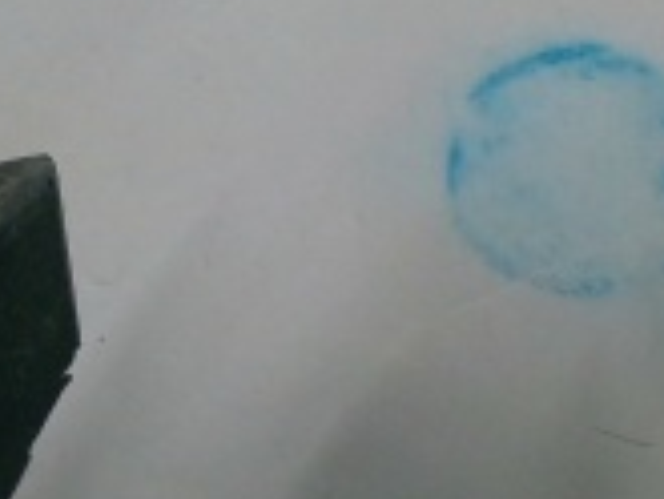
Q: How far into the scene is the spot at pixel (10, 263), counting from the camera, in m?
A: 0.088
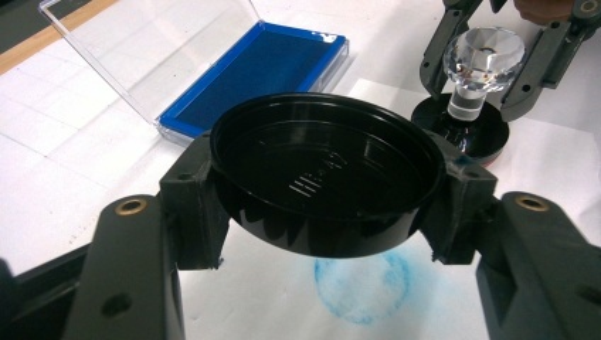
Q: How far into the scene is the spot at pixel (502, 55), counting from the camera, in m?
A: 0.135
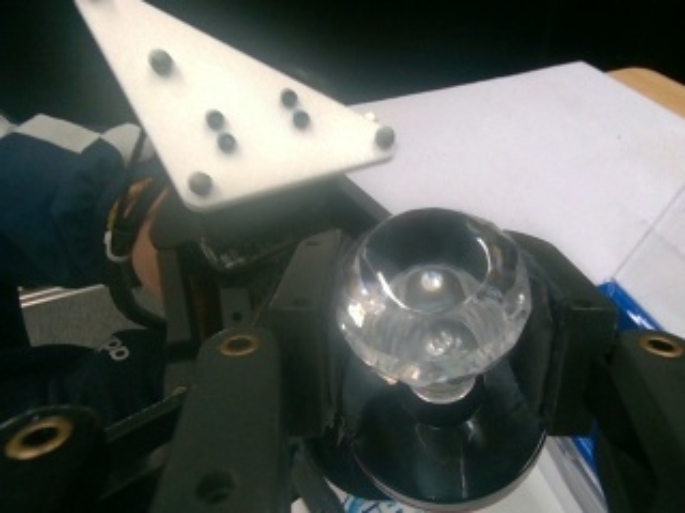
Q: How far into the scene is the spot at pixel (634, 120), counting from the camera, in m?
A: 0.438
